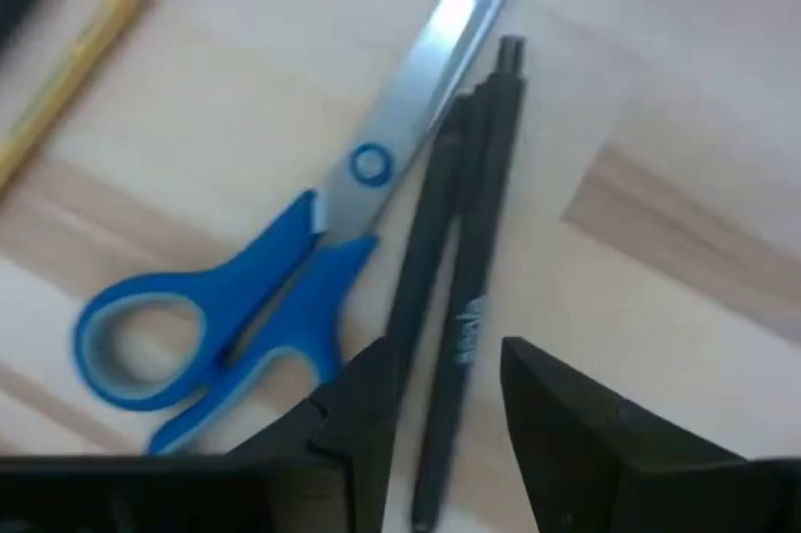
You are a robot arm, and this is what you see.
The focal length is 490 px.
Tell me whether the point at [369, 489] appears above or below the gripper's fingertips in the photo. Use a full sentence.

In the photo, the point at [369, 489] is below the gripper's fingertips.

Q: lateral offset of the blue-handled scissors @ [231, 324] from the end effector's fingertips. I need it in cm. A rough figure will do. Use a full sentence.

With respect to the gripper tips, the lateral displacement of the blue-handled scissors @ [231, 324] is 6 cm to the left.

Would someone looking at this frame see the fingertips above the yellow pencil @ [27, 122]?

No.

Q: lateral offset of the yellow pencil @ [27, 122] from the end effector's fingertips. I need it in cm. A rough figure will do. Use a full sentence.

With respect to the gripper tips, the lateral displacement of the yellow pencil @ [27, 122] is 12 cm to the left.

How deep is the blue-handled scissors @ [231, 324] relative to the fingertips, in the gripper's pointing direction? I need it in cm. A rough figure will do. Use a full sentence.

To be level with the blue-handled scissors @ [231, 324], the gripper must still advance 3 cm.

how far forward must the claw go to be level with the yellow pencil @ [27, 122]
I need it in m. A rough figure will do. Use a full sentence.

The approach depth from the fingertips to the yellow pencil @ [27, 122] is about 0.05 m.

